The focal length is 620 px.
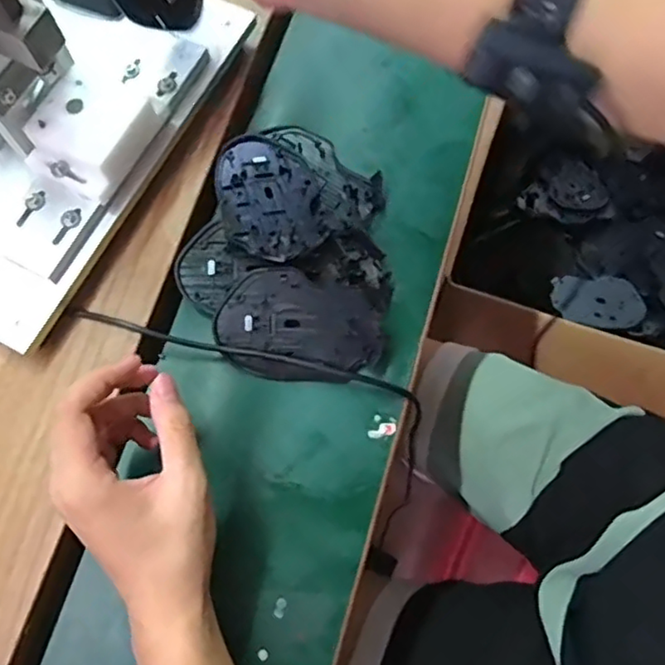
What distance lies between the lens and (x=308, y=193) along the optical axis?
0.467m

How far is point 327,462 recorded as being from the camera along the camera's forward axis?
416mm

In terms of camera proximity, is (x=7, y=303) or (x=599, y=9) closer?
(x=599, y=9)

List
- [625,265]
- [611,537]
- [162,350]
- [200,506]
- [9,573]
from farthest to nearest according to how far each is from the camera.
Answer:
[625,265] → [611,537] → [162,350] → [9,573] → [200,506]

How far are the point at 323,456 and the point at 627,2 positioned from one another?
1.035 ft

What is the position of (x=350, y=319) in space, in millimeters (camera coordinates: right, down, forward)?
(11, -9, 430)

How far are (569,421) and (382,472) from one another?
21.4 cm

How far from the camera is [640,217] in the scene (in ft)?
2.905

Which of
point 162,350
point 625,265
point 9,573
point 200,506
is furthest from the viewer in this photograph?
point 625,265

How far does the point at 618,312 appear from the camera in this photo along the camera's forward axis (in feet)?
2.693

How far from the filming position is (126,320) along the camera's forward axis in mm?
416

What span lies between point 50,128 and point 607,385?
71.9 cm

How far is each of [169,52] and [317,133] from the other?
12.5 centimetres

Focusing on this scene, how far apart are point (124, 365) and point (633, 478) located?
46.1cm

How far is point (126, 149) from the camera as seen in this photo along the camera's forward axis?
0.397 meters

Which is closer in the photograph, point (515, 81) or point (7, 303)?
point (515, 81)

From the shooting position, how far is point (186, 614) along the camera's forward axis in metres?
0.316

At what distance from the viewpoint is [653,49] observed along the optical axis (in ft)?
1.143

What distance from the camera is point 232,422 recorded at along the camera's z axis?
41.9 centimetres

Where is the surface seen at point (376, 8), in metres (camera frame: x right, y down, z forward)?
(0.024, -0.182, 0.354)

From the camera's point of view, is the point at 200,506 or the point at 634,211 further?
the point at 634,211

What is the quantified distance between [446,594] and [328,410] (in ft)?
0.860

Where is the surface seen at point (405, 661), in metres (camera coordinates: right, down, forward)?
(0.060, 0.275, 0.523)
